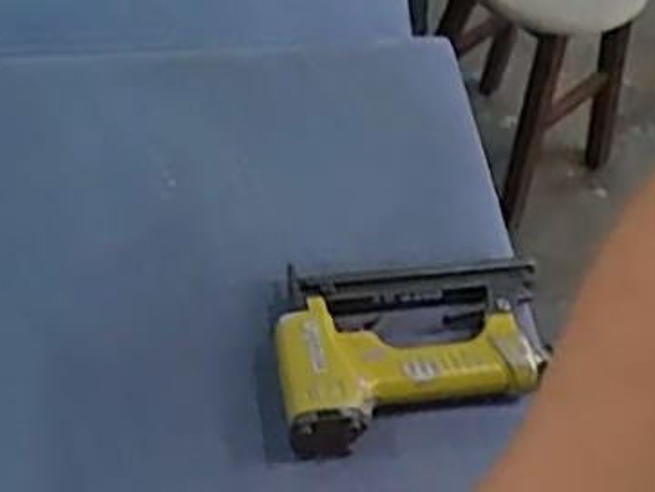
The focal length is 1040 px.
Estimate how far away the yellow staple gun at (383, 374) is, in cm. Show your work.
Edge pixels: (276, 358), (547, 358)
Actual size ≈ 18.8 cm
Size in pixels = 547 - 276 = 271 px
Depth = focal length * actual size / size in pixels = 1040 * 18.8 / 271 = 72.1 cm
